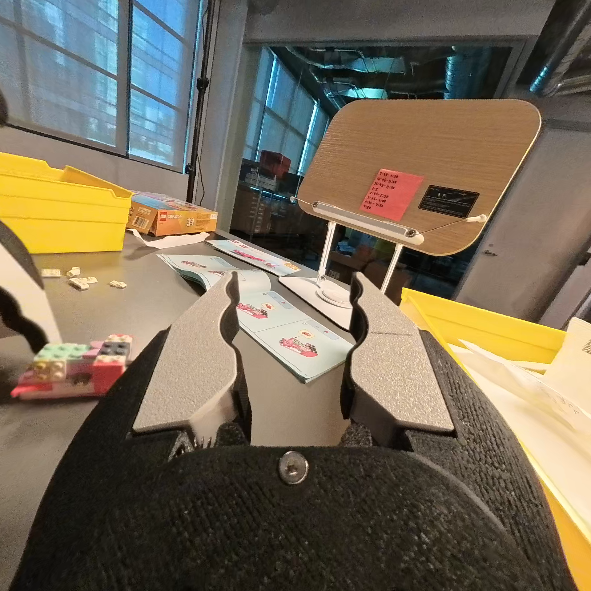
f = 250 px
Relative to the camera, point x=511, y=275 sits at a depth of 3.22m.
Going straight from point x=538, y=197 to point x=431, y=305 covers 4.03m.
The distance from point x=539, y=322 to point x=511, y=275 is 0.66m.
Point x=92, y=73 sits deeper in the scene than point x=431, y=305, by 2.03m.
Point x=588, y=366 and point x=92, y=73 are 3.72m apart.
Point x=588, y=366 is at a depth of 0.18m.
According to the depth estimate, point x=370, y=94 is 3.99m from the camera.
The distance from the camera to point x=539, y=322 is 3.09m.
